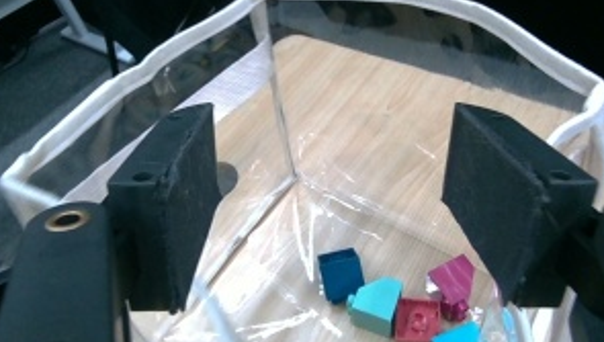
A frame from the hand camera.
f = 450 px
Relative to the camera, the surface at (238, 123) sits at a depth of 357 millimeters.
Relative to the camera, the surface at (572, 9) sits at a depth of 889 millimeters.
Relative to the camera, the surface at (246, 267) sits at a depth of 389 millimeters.
